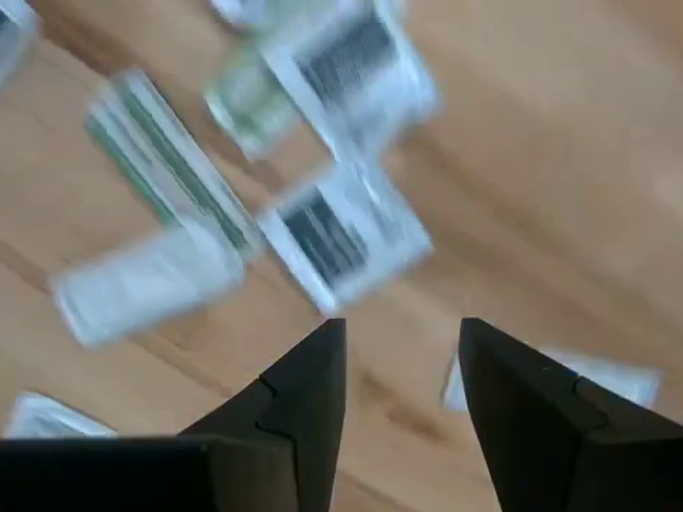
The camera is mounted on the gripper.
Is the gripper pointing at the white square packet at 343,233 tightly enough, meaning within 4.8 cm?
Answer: Yes.
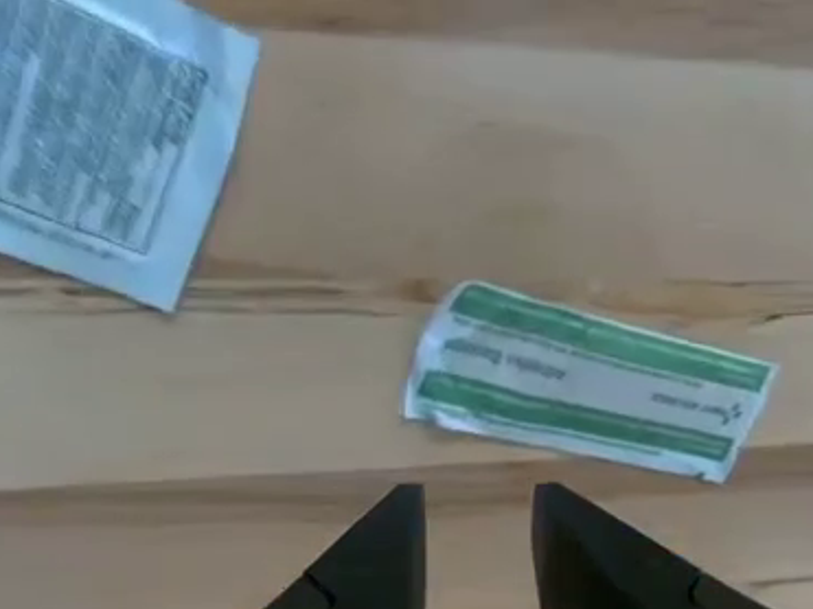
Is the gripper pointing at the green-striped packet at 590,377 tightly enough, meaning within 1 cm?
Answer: No.
